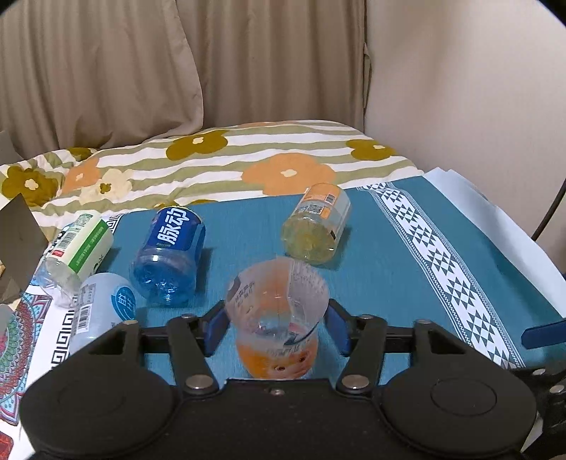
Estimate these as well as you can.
Which has more distance from the camera: the flowered quilt seen at (230,159) or the surface at (383,308)? the flowered quilt seen at (230,159)
Camera-wise, the surface at (263,80) or the surface at (269,383), which is closer? the surface at (269,383)
please estimate depth for the surface at (419,285)
Roughly is fine. approximately 0.25 m
depth of the surface at (441,230) relative to the surface at (80,337), how much more
Roughly is fine. approximately 0.16 m
